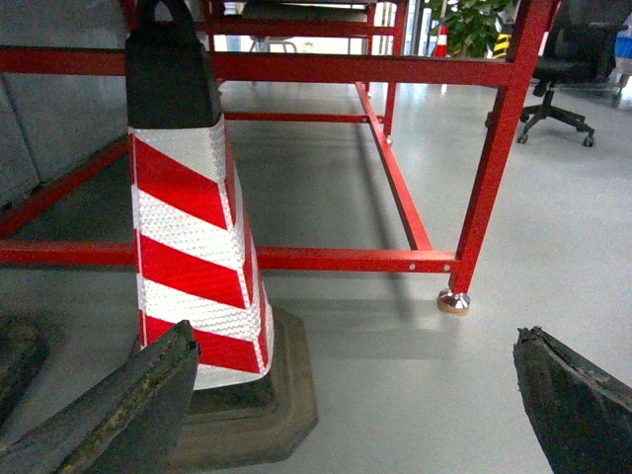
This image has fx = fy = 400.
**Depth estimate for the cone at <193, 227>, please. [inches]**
about 20.4 inches

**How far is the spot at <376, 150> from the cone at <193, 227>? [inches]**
about 60.6 inches

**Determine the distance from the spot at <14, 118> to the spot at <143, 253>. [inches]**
about 39.3 inches

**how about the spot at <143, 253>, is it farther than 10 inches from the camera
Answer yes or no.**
yes

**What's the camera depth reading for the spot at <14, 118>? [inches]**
about 45.6 inches

